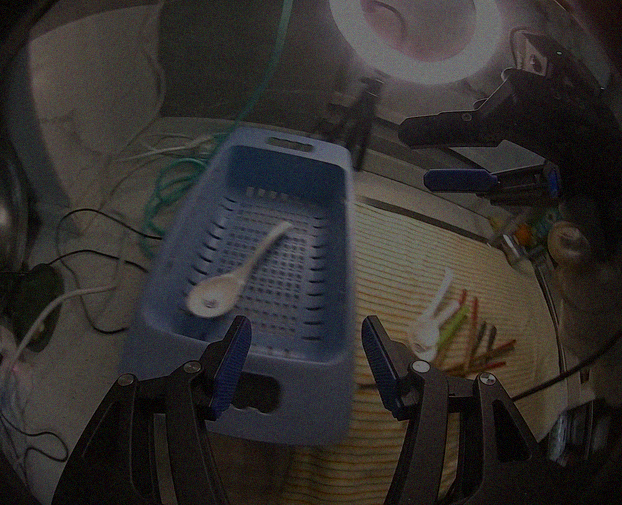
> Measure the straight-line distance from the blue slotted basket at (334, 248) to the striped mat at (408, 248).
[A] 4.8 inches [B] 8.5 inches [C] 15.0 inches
[A]
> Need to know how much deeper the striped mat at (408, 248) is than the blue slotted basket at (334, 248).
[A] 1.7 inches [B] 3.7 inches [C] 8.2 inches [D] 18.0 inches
[A]
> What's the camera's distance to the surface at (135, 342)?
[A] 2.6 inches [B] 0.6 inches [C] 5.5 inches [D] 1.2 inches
[C]
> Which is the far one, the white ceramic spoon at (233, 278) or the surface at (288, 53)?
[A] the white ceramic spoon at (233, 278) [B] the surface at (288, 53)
[B]
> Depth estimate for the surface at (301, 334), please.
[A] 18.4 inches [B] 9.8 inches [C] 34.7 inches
[B]
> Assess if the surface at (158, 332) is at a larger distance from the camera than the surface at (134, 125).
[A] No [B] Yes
[A]
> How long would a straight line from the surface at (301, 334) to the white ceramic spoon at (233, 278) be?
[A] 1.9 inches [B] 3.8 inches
[B]
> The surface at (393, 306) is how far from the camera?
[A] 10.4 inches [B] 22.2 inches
[A]
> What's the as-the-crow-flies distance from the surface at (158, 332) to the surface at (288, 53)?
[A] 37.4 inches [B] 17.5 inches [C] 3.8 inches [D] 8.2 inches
[B]
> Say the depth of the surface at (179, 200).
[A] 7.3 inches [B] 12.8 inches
[B]
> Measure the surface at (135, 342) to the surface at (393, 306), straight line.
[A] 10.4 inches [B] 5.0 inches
[A]
